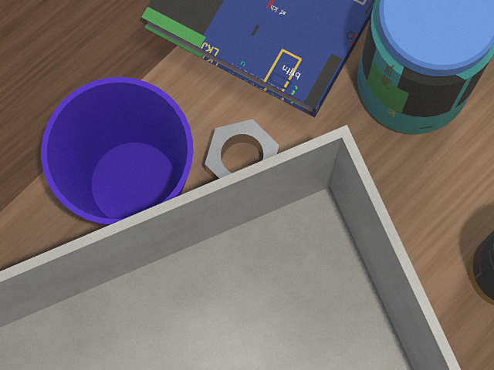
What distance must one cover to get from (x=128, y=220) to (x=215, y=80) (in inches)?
6.52

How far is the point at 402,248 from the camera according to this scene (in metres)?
0.600

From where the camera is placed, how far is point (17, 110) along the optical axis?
2.440 ft

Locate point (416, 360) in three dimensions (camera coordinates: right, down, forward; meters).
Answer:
(0.093, 0.096, 0.679)

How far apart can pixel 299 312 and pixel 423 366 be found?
0.275 feet

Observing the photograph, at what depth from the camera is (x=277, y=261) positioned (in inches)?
28.26

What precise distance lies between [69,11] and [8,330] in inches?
7.77

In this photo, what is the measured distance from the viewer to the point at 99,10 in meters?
0.756

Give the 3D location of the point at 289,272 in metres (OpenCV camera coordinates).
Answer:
(0.024, 0.051, 0.716)

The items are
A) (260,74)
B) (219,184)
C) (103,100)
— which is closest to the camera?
(219,184)

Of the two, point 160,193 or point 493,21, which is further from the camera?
point 160,193

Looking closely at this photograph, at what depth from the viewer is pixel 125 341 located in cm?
70.9

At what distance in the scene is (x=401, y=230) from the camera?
0.724m

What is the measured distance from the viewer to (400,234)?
72.3 cm

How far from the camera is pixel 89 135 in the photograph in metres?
0.699

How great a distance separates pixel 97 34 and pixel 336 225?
0.187 metres

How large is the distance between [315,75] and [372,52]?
7.5cm

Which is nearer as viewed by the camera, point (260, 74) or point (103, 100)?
point (103, 100)

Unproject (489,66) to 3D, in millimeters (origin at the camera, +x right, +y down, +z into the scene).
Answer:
(146, -71, 744)

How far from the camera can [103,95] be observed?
0.667 metres

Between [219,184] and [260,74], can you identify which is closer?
[219,184]

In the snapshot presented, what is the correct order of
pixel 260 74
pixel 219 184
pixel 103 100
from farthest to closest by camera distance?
pixel 260 74 → pixel 103 100 → pixel 219 184

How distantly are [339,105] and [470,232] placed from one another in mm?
108
